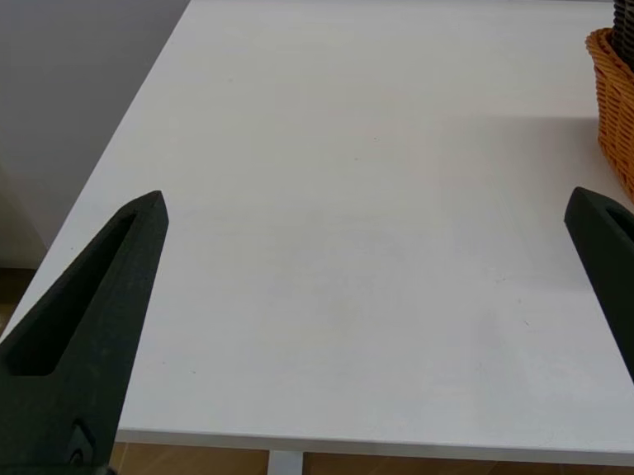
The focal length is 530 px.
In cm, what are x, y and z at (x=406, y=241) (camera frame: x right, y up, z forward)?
(6.5, -0.3, 38.2)

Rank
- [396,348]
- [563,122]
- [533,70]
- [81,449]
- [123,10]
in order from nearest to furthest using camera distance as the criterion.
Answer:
[81,449] < [396,348] < [563,122] < [533,70] < [123,10]

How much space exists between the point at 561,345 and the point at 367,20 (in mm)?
458

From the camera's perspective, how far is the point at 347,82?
0.533m

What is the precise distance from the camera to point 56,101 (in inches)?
33.40

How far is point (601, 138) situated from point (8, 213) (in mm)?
1052

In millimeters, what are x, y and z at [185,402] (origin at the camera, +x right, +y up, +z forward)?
(-73, -91, 298)

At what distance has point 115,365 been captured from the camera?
8.7cm

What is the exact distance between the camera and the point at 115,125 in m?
0.873

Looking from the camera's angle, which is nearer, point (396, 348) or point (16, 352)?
point (16, 352)

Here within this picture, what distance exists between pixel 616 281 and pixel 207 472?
0.932 metres

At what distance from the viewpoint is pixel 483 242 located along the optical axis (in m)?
0.382

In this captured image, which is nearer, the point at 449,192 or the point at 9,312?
the point at 449,192

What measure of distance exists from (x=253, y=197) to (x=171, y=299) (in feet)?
0.352

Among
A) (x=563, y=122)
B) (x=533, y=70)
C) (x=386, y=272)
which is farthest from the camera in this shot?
(x=533, y=70)

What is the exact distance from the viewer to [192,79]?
533mm

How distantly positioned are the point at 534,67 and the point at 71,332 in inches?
22.87

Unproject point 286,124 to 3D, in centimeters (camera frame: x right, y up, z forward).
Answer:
(-2.8, 10.3, 48.2)

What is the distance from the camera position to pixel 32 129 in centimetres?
89.4

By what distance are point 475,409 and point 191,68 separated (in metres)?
0.433

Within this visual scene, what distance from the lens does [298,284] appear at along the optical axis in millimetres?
355

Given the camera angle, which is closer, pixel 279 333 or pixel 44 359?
pixel 44 359

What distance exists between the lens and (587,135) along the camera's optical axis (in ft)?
1.550
